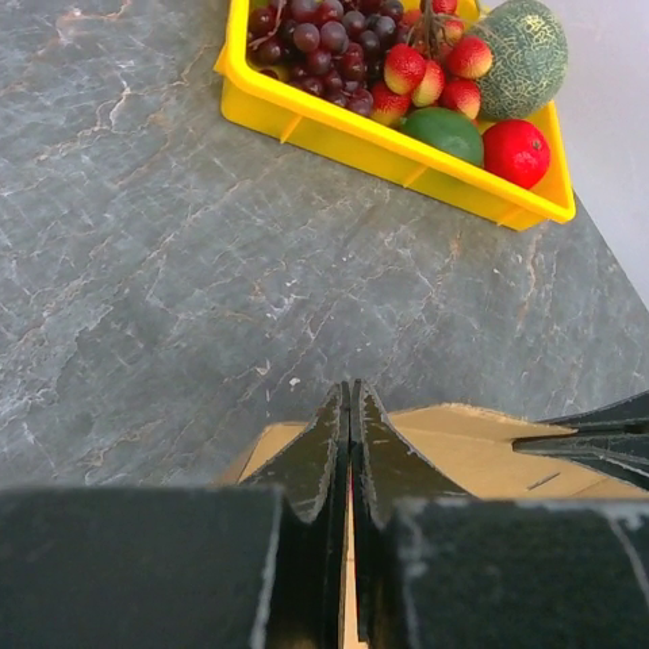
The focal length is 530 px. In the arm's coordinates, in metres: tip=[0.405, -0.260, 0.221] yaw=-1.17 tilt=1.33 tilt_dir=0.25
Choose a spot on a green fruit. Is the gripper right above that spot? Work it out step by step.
Green fruit: pixel (446, 129)
Going straight down, the gripper lands at: (175, 482)
Offset right in the picture ≈ 0.182 m
Offset up in the picture ≈ 0.309 m
Picture right, in the arm's axes = (cos(yaw), sin(yaw)) = (cos(-1.17), sin(-1.17)) = (0.390, -0.921)
Picture up, in the arm's axes = (-sin(yaw), cos(yaw)) = (0.921, 0.390)
Move = offset right × picture right + offset up × picture up = 0.182 × (0.390, -0.921) + 0.309 × (0.921, 0.390) = (0.356, -0.047) m
Target = tip + move = (0.405, -0.260) + (0.356, -0.047) = (0.761, -0.307) m
Length of the move = √(0.356² + (-0.047)²) = 0.359 m
Lined up (within 0.02 m)? 0.359 ≥ 0.02, so no
